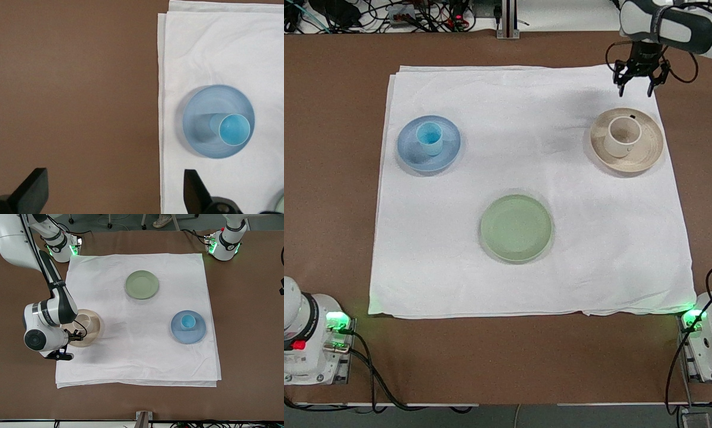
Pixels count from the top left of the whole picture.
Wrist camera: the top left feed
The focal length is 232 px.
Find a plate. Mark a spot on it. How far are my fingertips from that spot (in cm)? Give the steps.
Where the fingertips would meet: at (115, 182), depth: about 16.4 cm
Plate: at (202, 122), depth: about 62.5 cm
Ahead = object depth - fingertip depth = 62.5 - 16.4 = 46.1 cm
Right of the fingertips: about 20.6 cm
Down from the fingertips: about 1.2 cm
Total distance = sqrt(ahead^2 + right^2 + down^2) = sqrt(46.1^2 + 20.6^2 + 1.2^2) = 50.5 cm
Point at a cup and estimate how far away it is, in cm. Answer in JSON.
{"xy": [234, 129], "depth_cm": 58.6}
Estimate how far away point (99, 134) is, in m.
0.626
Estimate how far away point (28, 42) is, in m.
0.609
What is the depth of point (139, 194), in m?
0.636
